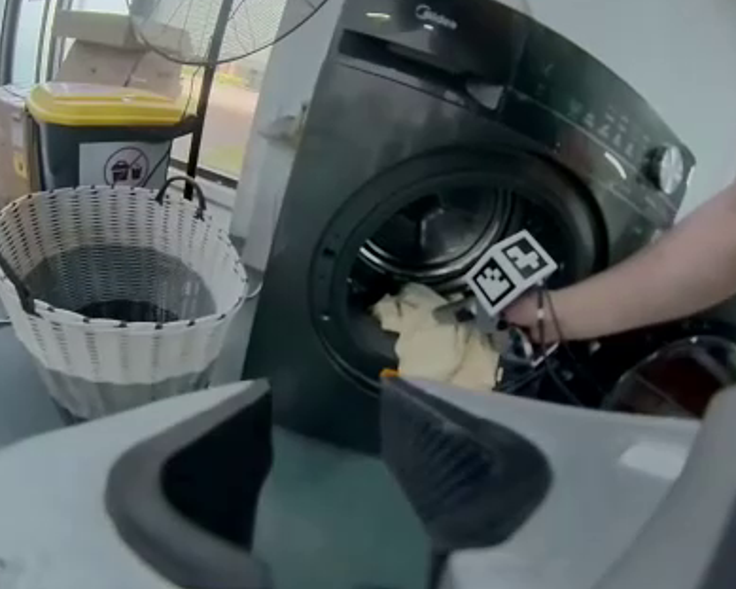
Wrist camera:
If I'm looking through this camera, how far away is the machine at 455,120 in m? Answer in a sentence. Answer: The z-distance from the camera to the machine at 455,120 is 0.272 m.
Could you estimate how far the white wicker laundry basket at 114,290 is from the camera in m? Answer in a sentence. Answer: From the viewpoint of this photo, the white wicker laundry basket at 114,290 is 0.486 m away.
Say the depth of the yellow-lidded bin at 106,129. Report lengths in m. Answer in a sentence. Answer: Looking through the camera, the yellow-lidded bin at 106,129 is about 0.363 m away.
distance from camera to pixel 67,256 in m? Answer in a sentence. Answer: Seen from the camera, pixel 67,256 lies at a depth of 0.371 m.
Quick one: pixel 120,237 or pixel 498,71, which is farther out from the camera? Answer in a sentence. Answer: Seen from the camera, of pixel 498,71 and pixel 120,237 the further one is pixel 120,237.
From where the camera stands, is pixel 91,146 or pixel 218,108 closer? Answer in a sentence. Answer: In this photo, of pixel 91,146 and pixel 218,108, the one closer to the camera is pixel 91,146.
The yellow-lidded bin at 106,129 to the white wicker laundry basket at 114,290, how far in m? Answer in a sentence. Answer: Measured in 3D, the distance from the yellow-lidded bin at 106,129 to the white wicker laundry basket at 114,290 is 0.356 m.
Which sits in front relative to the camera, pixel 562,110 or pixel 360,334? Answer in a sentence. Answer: Comparing pixel 562,110 and pixel 360,334, the smaller distance from the camera belongs to pixel 562,110.
